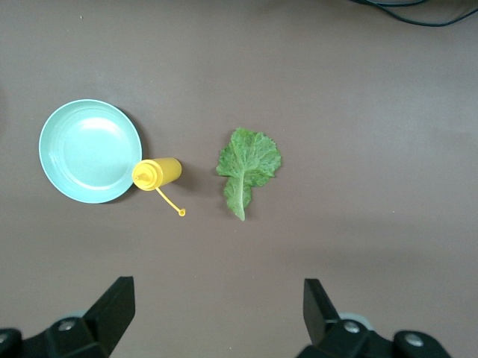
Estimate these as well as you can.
delta to the leaf (gripper frame):
3.2 cm to the right, 5.3 cm up and 39.5 cm forward
the yellow squeeze bottle relative offset (hand frame):
11.7 cm to the left, 3.9 cm up and 26.6 cm forward
